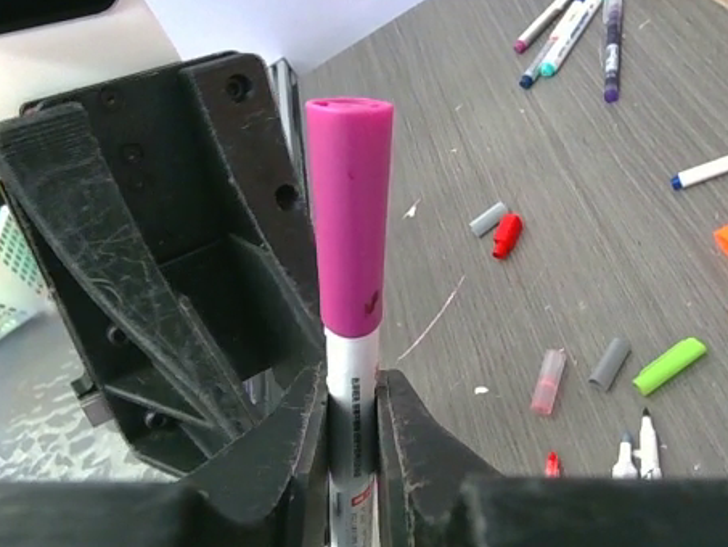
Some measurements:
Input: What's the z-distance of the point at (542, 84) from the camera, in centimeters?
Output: Roughly 55.0 cm.
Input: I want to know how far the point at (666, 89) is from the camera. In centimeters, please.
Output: I'd say 47.5 cm.
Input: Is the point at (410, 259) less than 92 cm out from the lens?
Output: Yes
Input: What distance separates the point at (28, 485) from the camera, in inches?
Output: Roughly 1.3 in from the viewpoint.
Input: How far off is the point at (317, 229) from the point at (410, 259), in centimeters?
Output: About 41.0 cm apart.
